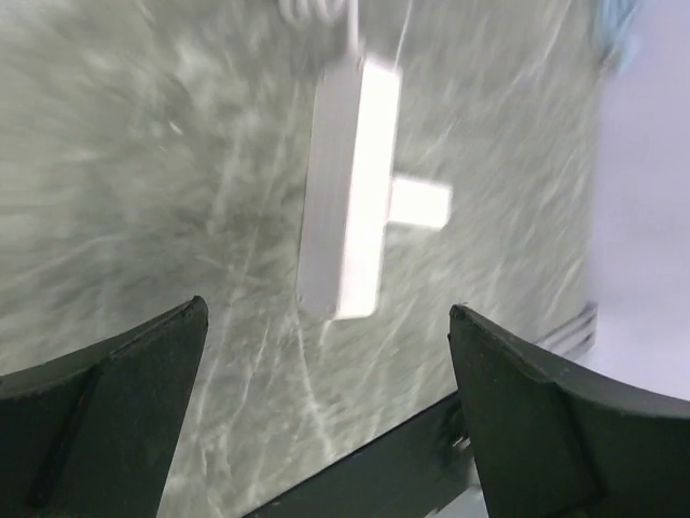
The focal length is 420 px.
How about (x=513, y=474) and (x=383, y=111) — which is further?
(x=383, y=111)

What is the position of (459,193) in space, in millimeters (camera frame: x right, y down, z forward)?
(110, -64, 399)

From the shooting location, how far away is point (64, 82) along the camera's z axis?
19.1 centimetres

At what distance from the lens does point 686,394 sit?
598mm

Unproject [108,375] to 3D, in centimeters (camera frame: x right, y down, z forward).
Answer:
(-4.9, 2.4, 8.7)

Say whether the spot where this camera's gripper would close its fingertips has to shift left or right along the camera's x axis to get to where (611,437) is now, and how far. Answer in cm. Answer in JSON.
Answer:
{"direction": "right", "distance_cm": 4.4}

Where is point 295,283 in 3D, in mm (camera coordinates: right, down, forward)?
(-33, 15, 290)

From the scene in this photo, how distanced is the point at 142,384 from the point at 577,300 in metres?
0.663

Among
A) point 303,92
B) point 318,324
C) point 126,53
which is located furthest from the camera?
point 318,324

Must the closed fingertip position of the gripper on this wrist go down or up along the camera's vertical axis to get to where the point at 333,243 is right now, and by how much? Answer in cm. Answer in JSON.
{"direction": "up", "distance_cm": 2.9}

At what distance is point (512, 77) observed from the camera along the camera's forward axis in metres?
0.433

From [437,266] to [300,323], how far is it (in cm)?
15.5

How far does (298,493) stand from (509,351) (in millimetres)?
274

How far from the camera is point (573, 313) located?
2.046 ft

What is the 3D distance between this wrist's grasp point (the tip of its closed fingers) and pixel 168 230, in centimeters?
12.5

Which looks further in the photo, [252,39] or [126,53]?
[252,39]

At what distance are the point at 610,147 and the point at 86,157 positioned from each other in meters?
0.659

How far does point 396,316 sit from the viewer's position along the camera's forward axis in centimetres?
36.3

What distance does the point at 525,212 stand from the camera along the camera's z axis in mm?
488

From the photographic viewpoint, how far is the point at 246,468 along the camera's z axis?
28.4 cm

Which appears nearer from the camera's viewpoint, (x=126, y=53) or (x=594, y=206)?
(x=126, y=53)

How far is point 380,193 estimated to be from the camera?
10.18 inches

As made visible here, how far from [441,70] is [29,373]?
14.27 inches

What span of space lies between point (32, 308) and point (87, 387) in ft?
0.488

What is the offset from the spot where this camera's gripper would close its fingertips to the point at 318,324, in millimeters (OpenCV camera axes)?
(-12, 28, 158)

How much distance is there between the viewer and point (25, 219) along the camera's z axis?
0.188 meters

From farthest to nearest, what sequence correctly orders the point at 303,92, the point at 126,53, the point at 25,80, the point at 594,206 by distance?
the point at 594,206 → the point at 303,92 → the point at 126,53 → the point at 25,80
